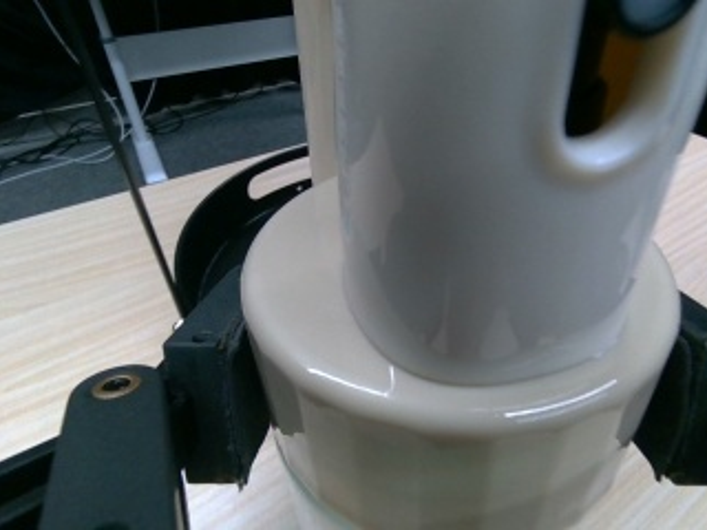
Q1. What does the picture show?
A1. It shows a close view of a shiny cream-coloured object between black gripper jaws at a light wooden table.

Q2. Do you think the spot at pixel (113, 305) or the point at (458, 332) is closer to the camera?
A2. point at (458, 332)

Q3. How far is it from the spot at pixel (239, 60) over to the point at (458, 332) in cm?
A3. 203.9

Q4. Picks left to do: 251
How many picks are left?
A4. There are 251 picks left to do.

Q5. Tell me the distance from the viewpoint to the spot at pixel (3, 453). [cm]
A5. 23.3

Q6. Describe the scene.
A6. Two black gripper jaws sit on either side of a glossy cream-coloured object with a rounded base and a tall, narrower upper part that has a slot-like opening. It is over a light wood-grain table, with a black curved item with a cut-out handle behind it. In the background are a dark floor, loose cables and a pale metal frame.

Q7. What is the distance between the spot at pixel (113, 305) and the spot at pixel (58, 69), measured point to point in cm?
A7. 192.6

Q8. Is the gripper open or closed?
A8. The gripper is open, with its jaws apart on either side of a cream-coloured object.

